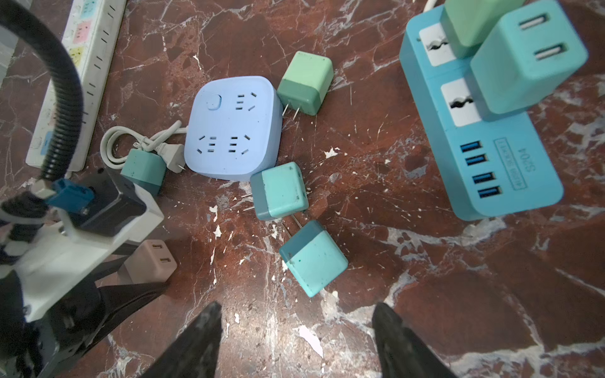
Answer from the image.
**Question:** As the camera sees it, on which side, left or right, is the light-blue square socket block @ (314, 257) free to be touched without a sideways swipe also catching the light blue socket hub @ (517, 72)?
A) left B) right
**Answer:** A

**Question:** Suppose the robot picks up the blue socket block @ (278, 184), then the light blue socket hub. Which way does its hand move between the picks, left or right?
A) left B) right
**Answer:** B

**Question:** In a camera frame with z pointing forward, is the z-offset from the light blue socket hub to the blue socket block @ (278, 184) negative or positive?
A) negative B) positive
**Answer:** B

